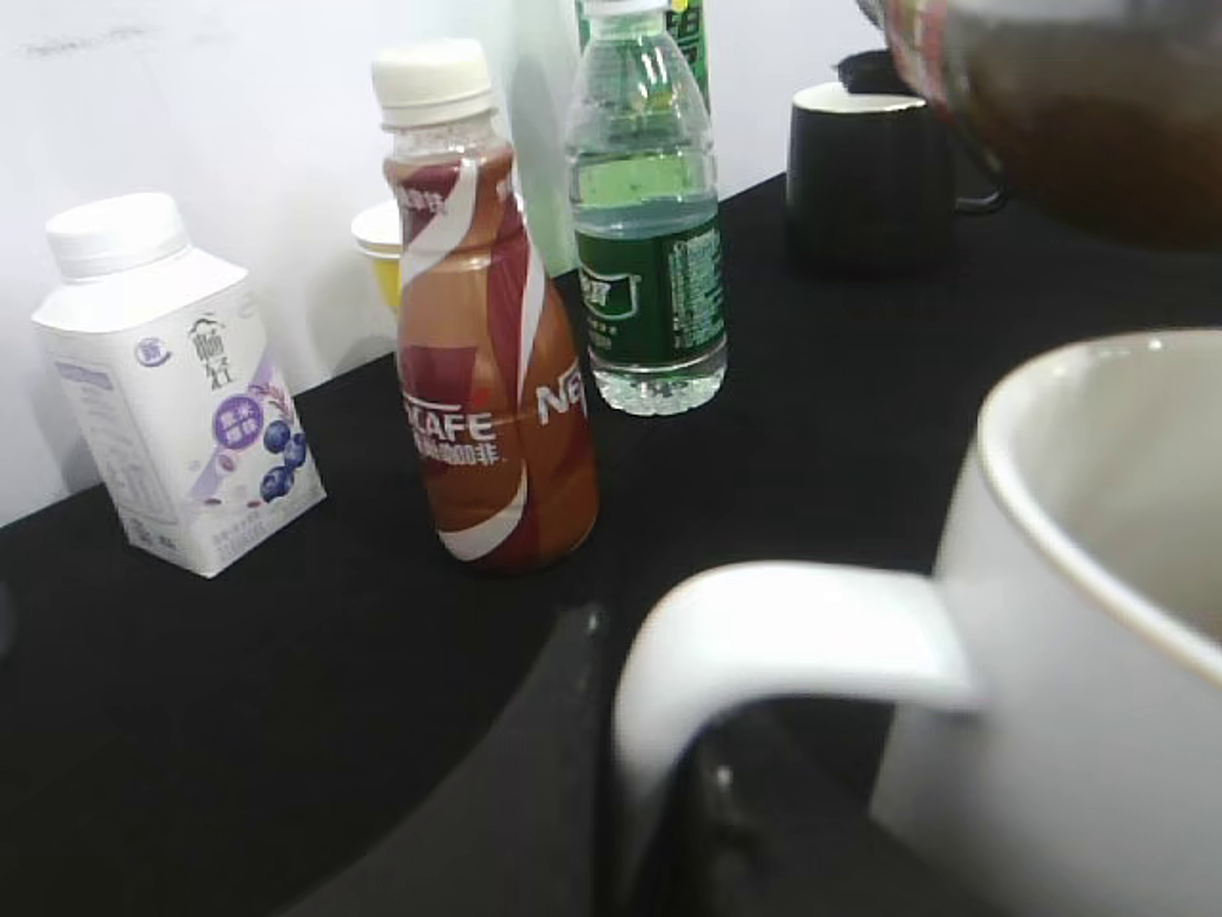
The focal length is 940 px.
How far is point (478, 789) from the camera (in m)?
0.072
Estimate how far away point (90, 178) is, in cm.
36.9
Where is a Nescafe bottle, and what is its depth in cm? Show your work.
Pixel: (485, 362)
Opposite edges: (428, 45), (525, 567)
Apparent span = √((525 − 428)² + (567 − 45)²) = 531 px
Real span ≈ 15.6 cm
Distance = focal length × real span ÷ apparent span = 940 × 15.6 ÷ 531 = 27.6 cm
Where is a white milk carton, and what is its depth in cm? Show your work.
Pixel: (174, 409)
Opposite edges: (95, 204), (251, 548)
Apparent span = √((251 − 95)² + (548 − 204)²) = 378 px
Real span ≈ 12.6 cm
Distance = focal length × real span ÷ apparent span = 940 × 12.6 ÷ 378 = 31.3 cm
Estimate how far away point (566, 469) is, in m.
0.296
